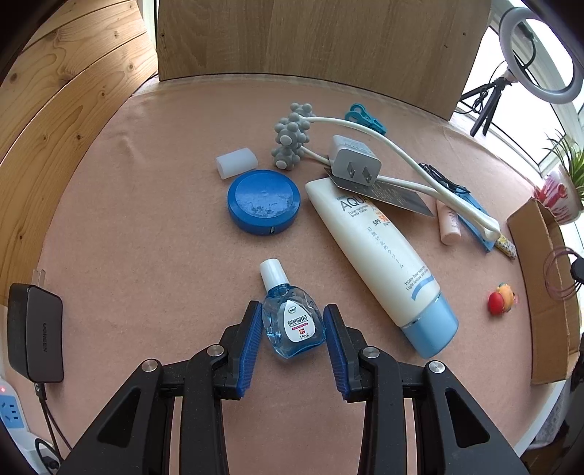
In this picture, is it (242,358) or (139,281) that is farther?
(139,281)

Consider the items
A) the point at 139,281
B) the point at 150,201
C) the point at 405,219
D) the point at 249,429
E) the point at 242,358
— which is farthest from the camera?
the point at 405,219

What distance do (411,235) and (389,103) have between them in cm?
26.3

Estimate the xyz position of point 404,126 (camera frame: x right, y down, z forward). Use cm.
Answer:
(15.8, -17.4, 25.7)

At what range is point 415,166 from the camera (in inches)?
5.95

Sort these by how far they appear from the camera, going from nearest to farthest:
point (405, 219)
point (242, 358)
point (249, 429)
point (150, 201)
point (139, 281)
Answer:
1. point (242, 358)
2. point (249, 429)
3. point (139, 281)
4. point (150, 201)
5. point (405, 219)

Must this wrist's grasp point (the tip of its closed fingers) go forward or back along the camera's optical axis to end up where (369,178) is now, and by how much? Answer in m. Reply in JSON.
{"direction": "forward", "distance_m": 0.028}

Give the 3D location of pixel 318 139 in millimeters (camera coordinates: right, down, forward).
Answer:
(25, -108, 202)

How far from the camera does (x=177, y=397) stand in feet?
0.317

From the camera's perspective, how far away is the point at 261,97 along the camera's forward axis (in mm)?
227

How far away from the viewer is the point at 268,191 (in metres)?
0.148

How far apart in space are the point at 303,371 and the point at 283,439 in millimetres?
46

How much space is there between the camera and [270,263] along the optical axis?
12.9 centimetres

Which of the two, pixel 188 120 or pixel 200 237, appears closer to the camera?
pixel 200 237

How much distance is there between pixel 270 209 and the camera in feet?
0.469

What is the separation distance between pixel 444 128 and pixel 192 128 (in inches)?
15.48

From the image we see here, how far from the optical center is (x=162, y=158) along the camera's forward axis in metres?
0.164

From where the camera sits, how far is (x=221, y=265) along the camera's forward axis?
0.443ft

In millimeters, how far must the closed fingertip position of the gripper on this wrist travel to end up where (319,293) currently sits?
19

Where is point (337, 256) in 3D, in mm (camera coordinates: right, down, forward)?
(30, 5, 151)

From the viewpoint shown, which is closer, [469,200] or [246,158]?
[246,158]

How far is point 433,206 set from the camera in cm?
19.2

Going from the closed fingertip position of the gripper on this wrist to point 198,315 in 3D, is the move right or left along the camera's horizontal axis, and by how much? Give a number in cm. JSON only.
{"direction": "left", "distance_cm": 5.6}

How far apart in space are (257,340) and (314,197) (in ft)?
0.321

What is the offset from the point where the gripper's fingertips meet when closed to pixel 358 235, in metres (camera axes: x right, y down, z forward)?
(0.040, -0.043, 0.002)

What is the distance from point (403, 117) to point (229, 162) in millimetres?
282

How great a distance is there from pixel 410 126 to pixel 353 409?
0.346 metres
